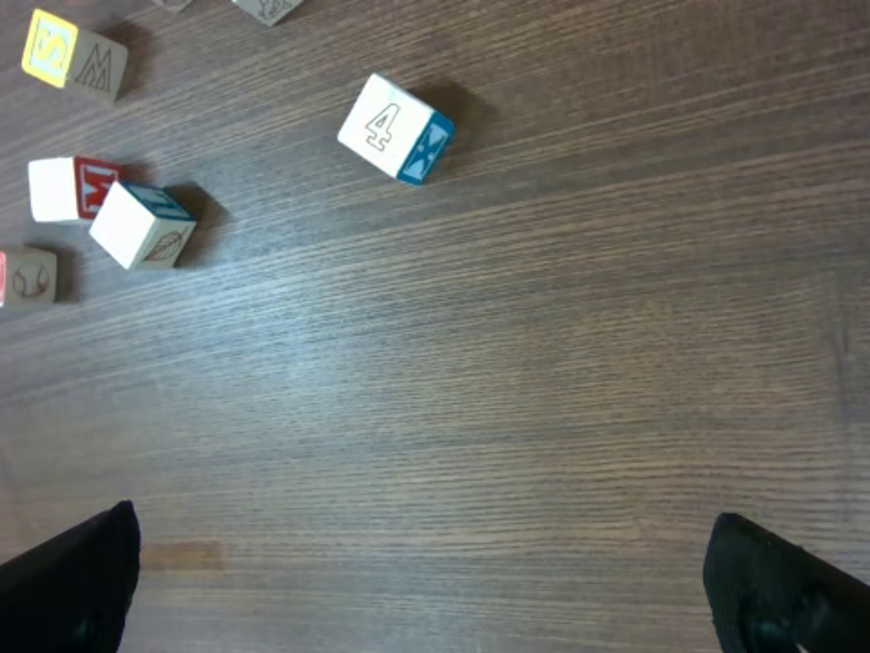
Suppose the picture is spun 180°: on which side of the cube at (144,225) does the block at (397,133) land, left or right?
left

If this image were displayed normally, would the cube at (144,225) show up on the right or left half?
left

